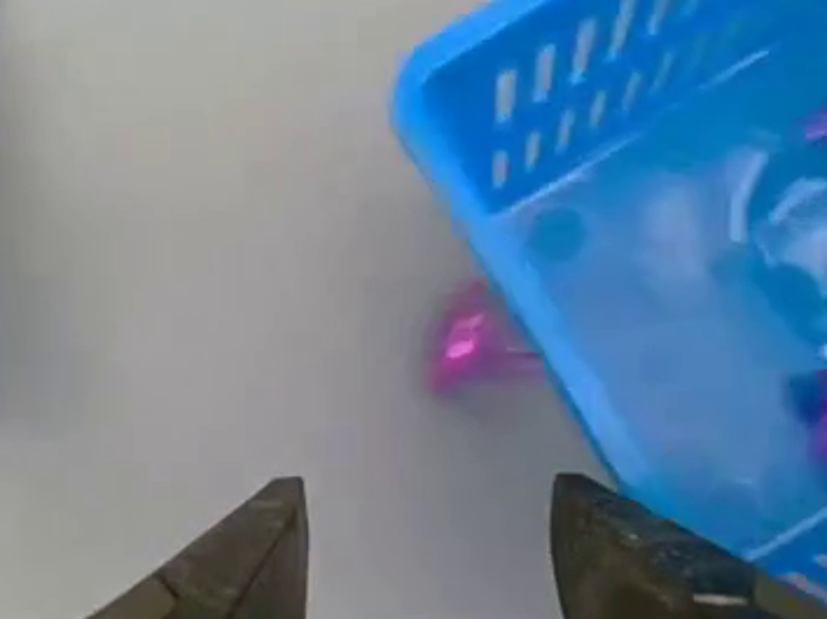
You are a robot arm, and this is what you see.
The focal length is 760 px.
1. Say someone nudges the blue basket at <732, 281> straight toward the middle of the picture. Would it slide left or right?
left
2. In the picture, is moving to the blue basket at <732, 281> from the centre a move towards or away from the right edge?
towards
